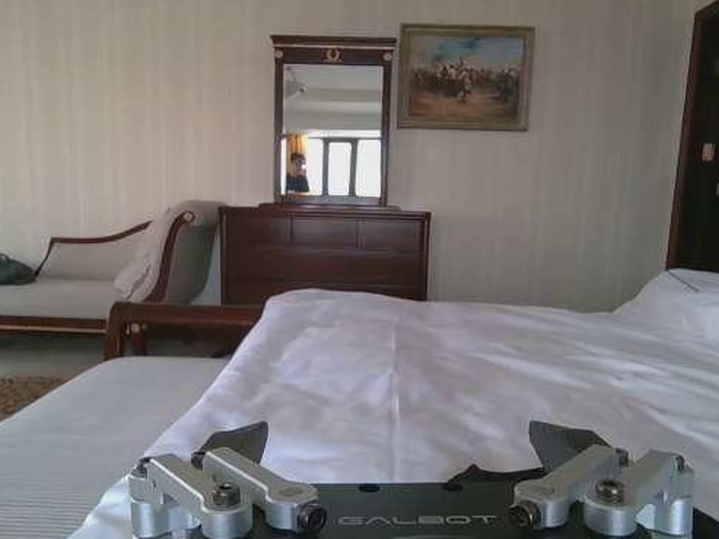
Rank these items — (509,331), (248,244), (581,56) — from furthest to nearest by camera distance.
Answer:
(581,56) → (248,244) → (509,331)

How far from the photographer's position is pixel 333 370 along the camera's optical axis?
37.03 inches

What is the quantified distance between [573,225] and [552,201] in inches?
7.92

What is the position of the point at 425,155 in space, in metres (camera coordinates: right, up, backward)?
(0.401, 0.692, -3.536)

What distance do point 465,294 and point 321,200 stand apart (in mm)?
1075

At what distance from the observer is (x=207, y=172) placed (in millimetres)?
3566

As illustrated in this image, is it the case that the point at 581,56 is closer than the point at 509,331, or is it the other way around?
the point at 509,331

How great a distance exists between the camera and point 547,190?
11.623ft

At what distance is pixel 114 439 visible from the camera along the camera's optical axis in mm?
1056

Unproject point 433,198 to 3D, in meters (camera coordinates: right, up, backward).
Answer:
(0.459, 0.431, -3.562)

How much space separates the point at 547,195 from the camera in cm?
354.5

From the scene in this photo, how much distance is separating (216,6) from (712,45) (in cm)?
286.2

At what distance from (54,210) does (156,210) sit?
63.9cm

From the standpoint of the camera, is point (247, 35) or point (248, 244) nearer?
point (248, 244)

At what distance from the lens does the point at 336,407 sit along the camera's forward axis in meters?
0.780

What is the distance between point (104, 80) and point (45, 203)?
83.5 cm

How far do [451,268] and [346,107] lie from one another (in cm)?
116.7

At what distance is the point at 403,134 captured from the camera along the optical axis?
3.527 metres

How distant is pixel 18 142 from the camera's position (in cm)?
357.0

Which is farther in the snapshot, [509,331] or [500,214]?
[500,214]

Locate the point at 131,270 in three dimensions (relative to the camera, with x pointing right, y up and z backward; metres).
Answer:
(-1.235, -0.007, -3.143)

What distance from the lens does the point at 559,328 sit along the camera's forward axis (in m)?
1.324

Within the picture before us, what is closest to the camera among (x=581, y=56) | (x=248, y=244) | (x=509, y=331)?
(x=509, y=331)
